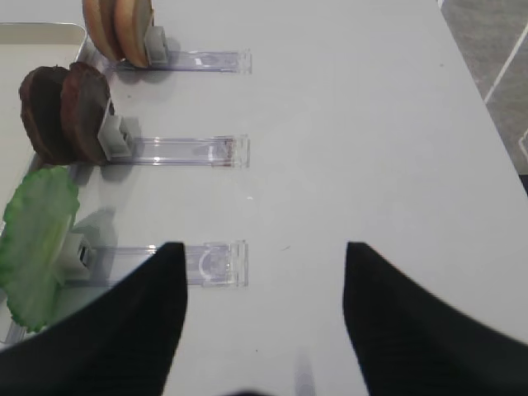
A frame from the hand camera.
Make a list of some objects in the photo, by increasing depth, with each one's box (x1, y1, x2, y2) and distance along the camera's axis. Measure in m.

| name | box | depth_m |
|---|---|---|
| green lettuce leaf | [0, 167, 79, 332] | 0.272 |
| brown patty | [19, 67, 77, 165] | 0.342 |
| clear plastic rail | [65, 241, 248, 287] | 0.343 |
| brown patty | [60, 62, 111, 165] | 0.349 |
| bread bun slice | [82, 0, 125, 61] | 0.414 |
| clear plastic rail | [110, 136, 249, 167] | 0.418 |
| bread bun slice | [114, 0, 153, 68] | 0.420 |
| clear plastic rail | [113, 50, 252, 73] | 0.503 |
| white tray | [0, 23, 87, 340] | 0.511 |

